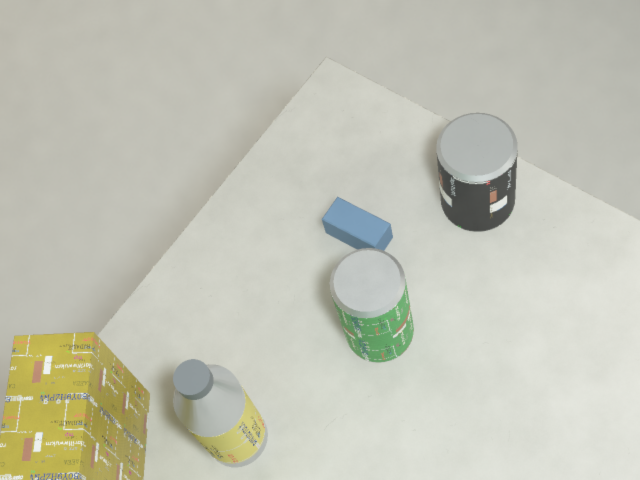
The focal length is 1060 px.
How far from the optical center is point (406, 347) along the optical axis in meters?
1.003

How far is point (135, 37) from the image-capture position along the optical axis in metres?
2.276

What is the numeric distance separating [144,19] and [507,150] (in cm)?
149.2

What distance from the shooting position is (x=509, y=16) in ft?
7.094

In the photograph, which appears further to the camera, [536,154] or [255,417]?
[536,154]

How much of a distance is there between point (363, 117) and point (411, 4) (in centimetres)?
114.5

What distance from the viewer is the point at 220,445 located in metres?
0.917

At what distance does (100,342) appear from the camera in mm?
896

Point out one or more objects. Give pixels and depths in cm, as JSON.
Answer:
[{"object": "can", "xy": [373, 304], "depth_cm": 90.5}, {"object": "block", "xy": [356, 226], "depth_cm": 104.0}]

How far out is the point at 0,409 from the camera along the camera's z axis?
193.9cm

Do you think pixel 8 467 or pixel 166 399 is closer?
pixel 8 467

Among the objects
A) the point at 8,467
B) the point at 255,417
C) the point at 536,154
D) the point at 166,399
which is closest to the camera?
the point at 8,467

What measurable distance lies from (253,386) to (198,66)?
1316mm

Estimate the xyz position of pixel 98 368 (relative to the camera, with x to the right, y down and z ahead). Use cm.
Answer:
(-18.5, 10.7, 88.8)

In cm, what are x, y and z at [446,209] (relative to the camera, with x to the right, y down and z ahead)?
(12.5, -3.0, 104.6)

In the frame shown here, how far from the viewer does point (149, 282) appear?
1083 millimetres

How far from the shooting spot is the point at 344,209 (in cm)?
105.0

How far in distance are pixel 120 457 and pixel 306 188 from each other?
1.118ft
